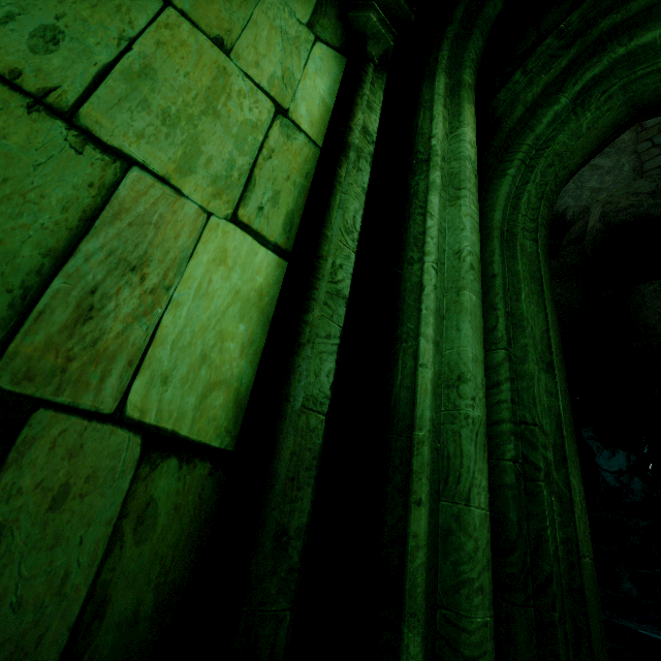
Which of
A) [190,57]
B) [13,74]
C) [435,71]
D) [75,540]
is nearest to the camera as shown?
[75,540]

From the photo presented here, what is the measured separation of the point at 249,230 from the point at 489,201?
1755 mm

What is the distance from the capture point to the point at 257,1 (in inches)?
61.4

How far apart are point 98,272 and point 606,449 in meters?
29.7

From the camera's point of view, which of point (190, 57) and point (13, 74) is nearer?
point (13, 74)

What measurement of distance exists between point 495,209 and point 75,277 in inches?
88.6

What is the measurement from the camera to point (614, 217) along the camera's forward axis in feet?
27.3

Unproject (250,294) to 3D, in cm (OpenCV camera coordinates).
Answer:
(-28, -12, 115)

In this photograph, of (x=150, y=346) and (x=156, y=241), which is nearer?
(x=150, y=346)

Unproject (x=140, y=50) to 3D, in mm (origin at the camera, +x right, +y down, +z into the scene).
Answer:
(-632, -935, 1102)

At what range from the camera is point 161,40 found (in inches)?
45.8

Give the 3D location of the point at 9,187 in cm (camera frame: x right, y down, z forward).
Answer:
(-77, -34, 79)

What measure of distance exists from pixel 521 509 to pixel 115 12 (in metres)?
2.37

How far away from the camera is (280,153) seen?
55.8 inches

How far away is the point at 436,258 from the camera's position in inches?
57.0

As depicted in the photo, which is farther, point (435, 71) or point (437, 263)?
point (435, 71)

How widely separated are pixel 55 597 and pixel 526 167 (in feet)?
9.65

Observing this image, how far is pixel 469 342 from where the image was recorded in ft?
4.22

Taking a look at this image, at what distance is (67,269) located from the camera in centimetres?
83

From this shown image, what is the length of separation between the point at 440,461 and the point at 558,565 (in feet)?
2.32

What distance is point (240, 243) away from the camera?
118cm

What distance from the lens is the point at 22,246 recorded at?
30.6 inches

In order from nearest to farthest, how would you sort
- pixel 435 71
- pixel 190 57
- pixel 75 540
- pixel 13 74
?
pixel 75 540 → pixel 13 74 → pixel 190 57 → pixel 435 71
